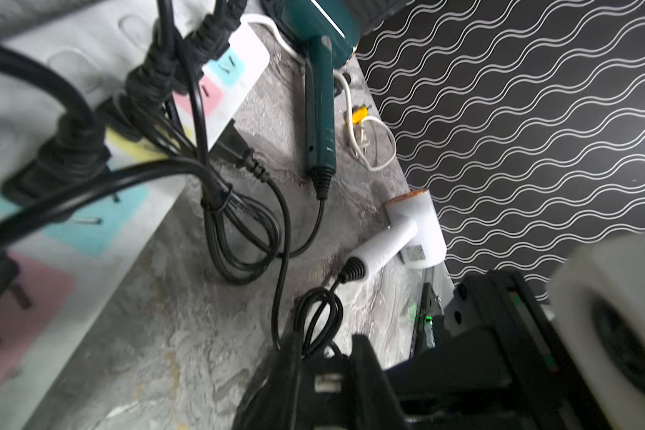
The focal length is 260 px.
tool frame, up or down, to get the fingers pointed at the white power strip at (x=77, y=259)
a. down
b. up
b. up
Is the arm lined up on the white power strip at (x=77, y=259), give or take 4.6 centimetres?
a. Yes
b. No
b. No
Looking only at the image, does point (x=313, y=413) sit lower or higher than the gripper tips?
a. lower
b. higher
a. lower
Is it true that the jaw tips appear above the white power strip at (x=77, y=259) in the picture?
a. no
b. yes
a. no
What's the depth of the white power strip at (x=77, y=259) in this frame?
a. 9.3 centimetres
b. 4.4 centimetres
a. 9.3 centimetres
